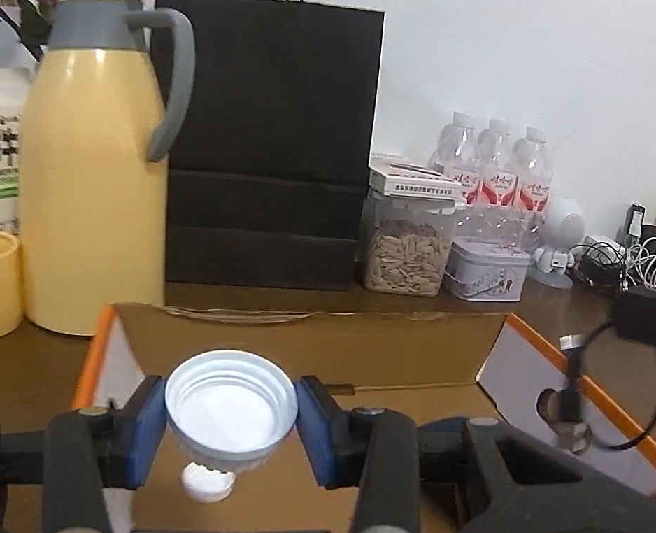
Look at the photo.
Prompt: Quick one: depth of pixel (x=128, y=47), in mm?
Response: 382 mm.

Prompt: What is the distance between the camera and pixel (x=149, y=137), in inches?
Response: 15.8 in.

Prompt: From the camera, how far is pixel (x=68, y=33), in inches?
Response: 14.2 in.

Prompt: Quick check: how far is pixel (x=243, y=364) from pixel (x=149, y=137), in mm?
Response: 311 mm.

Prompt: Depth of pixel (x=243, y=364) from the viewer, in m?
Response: 0.148 m.

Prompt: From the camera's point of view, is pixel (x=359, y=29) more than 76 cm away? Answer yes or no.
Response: No.

